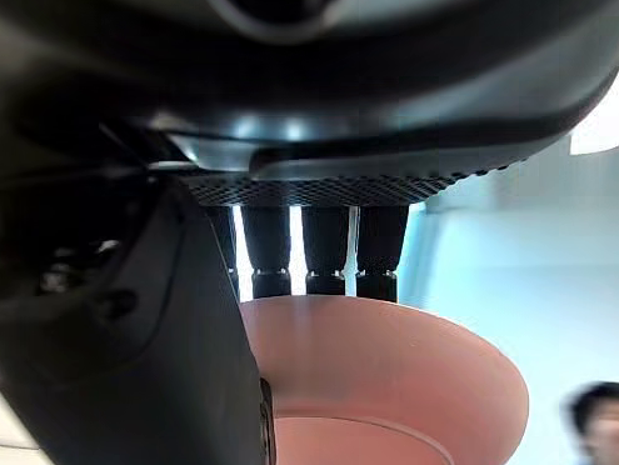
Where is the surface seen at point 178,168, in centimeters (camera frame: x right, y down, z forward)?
(-1.9, -0.9, 5.7)

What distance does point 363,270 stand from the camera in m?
0.143

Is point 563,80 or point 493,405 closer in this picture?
point 563,80

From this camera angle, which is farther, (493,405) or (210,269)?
(493,405)

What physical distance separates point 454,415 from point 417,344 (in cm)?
2.6

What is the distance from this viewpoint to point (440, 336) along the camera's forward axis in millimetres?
118

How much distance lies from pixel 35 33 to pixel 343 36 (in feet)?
0.110

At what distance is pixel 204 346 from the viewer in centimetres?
6.0

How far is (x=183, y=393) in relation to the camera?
0.055m

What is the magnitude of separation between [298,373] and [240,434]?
37mm

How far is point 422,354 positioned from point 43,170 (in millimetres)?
105

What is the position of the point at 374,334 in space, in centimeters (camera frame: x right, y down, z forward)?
(2.0, 3.2, 11.4)

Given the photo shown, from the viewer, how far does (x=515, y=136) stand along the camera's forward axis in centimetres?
6.0

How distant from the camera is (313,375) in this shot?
0.108 m

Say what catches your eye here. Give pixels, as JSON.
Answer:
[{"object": "person", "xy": [607, 431]}, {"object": "pink plate", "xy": [382, 394]}]

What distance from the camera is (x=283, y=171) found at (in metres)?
0.061

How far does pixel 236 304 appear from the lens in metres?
0.077
